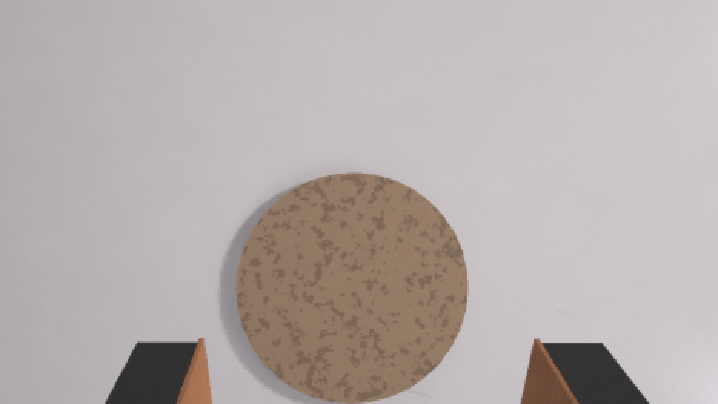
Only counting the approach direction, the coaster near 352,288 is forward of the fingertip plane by 4.1 inches.
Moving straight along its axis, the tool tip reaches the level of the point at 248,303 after 3.9 inches.
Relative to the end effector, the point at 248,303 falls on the left.
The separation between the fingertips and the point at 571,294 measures 6.3 inches.
